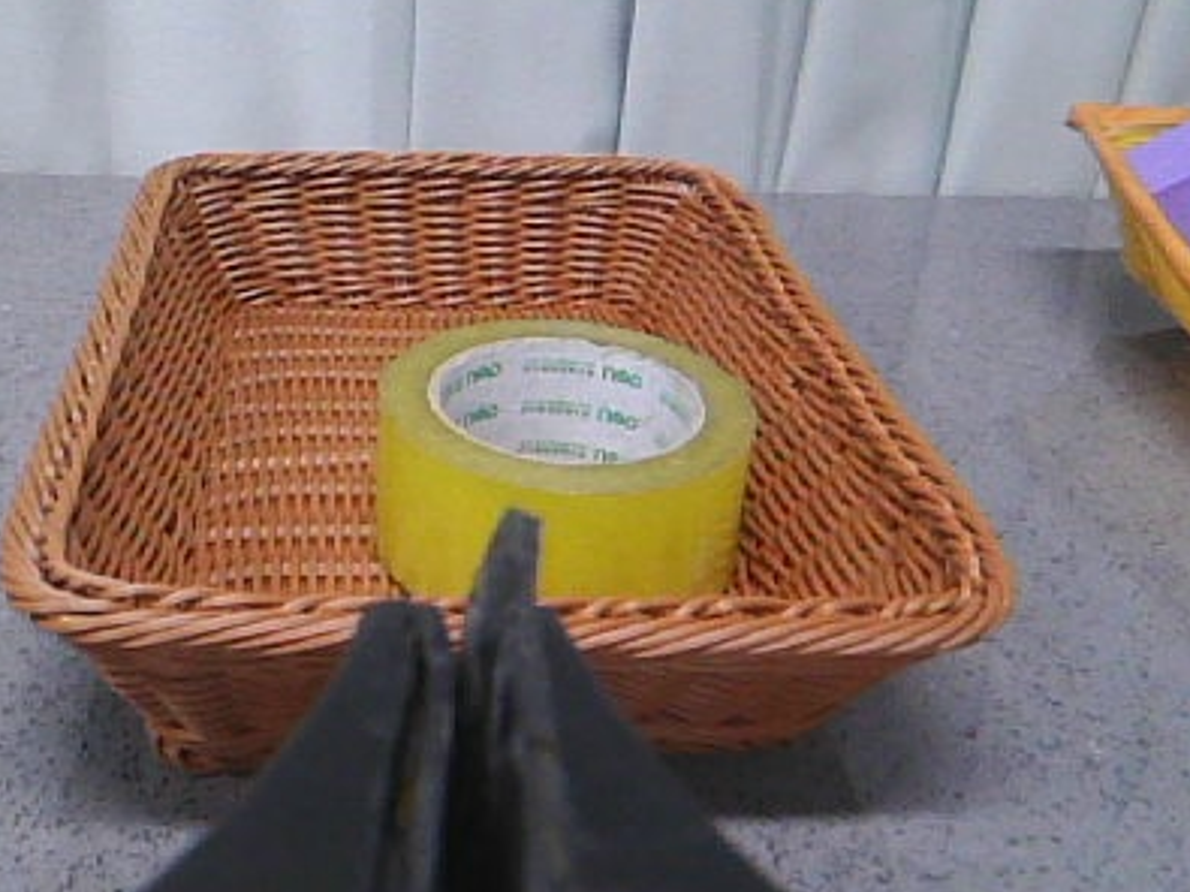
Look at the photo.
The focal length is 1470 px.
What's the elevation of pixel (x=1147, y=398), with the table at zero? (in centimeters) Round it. 0
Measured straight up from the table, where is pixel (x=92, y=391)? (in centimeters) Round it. 6
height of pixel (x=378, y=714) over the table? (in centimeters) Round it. 19
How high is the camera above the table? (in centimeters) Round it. 26
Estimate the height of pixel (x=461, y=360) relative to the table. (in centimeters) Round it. 6
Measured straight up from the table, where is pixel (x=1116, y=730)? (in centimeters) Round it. 0
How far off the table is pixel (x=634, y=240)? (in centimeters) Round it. 4
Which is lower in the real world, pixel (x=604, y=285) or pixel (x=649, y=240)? pixel (x=604, y=285)
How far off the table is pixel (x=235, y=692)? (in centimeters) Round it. 4
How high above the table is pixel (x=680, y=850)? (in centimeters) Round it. 20
